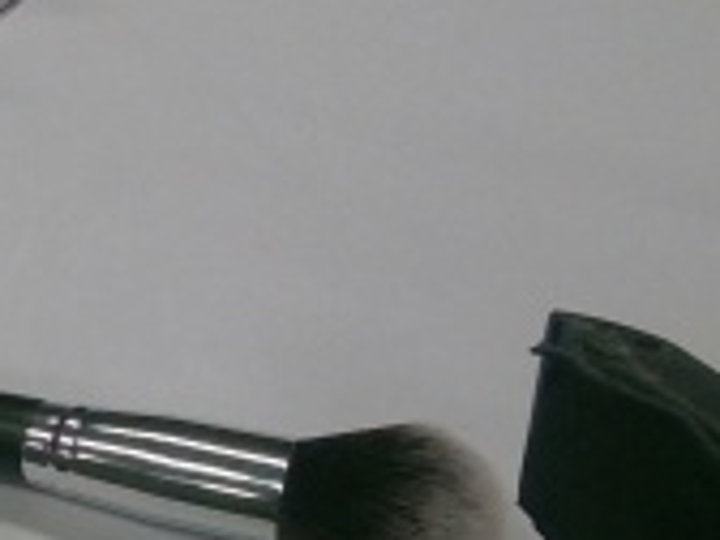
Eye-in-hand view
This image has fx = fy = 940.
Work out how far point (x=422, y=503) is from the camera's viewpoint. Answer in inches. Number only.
5.9
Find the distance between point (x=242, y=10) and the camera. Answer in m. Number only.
0.325
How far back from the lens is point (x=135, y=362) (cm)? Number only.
20.2
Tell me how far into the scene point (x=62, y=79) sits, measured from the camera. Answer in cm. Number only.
29.0
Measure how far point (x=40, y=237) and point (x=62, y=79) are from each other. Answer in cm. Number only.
7.9
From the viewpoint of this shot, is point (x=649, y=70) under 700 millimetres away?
Yes.
